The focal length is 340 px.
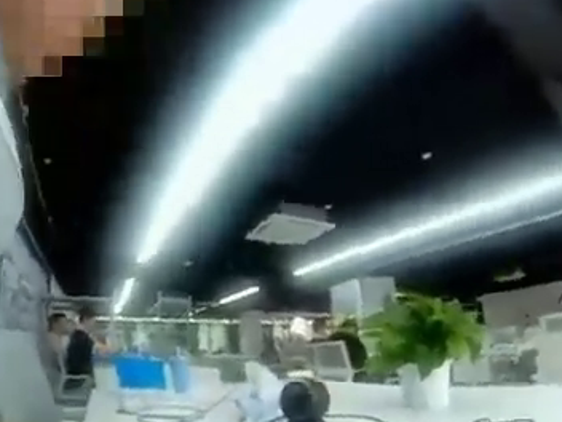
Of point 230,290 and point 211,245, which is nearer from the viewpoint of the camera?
point 211,245

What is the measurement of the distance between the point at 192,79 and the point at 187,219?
2.242m

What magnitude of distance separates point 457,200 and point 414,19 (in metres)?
2.414

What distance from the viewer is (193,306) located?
5.344 metres

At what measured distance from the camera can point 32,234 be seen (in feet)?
11.721

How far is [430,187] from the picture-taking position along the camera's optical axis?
133.75 inches

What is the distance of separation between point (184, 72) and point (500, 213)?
12.186 feet

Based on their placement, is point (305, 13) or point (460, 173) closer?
point (305, 13)

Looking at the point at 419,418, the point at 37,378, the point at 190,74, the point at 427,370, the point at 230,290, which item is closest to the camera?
the point at 419,418

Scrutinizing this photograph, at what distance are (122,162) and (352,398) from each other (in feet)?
9.451

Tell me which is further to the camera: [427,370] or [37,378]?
[37,378]

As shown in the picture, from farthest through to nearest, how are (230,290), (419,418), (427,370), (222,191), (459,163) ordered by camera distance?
1. (230,290)
2. (222,191)
3. (459,163)
4. (427,370)
5. (419,418)

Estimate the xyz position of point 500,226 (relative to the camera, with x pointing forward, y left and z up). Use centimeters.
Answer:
(379.6, -286.9, -5.2)

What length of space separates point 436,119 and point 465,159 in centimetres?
67.3

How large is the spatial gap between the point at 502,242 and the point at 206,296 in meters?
4.722

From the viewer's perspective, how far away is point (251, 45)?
197.2 cm

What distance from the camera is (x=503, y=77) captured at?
196.9 cm

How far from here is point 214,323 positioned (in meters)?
5.273

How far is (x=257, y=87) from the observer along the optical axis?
2.249 m

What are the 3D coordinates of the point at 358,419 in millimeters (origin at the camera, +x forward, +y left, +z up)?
(678, -185, -490)

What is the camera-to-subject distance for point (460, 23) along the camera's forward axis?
1.676 m

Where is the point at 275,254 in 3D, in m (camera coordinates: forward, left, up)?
(5.155, 0.084, -0.672)

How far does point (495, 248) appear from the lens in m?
4.105
